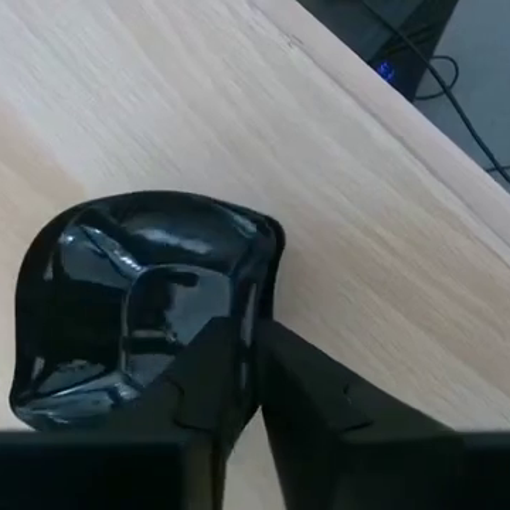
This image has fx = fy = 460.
### Gripper needs to go left or right to reach the wavy-edged square plate seen at (x=114, y=326)?
[A] left [B] right
A

### Going 1.6 in along the direction the fingers point: short of the wavy-edged square plate seen at (x=114, y=326) still?
[A] Yes [B] No
B

